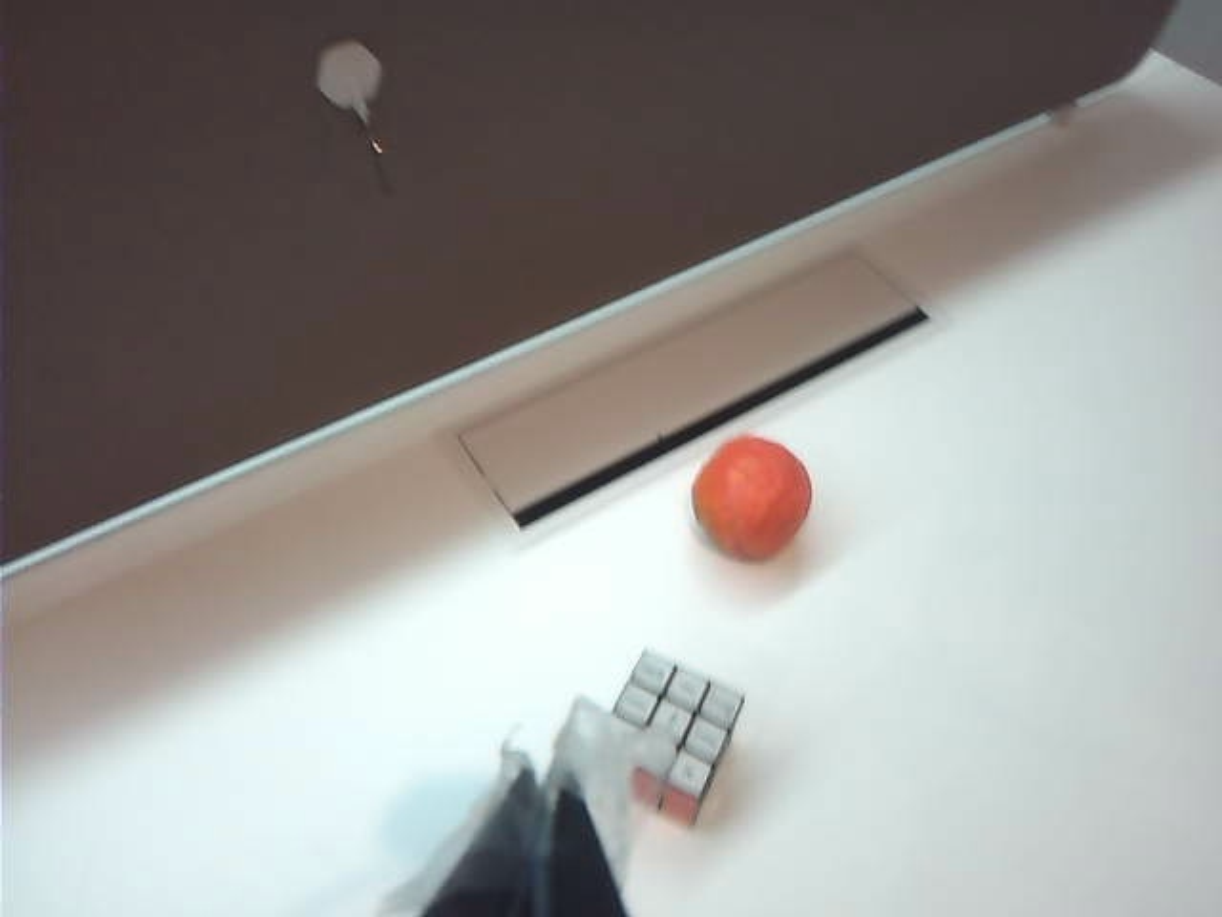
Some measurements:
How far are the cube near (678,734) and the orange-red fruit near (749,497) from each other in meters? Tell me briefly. About 0.144 metres, straight-line.
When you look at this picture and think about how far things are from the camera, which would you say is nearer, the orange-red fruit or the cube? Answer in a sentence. That would be the cube.
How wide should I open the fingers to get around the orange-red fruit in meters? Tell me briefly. Looks like 0.072 metres.
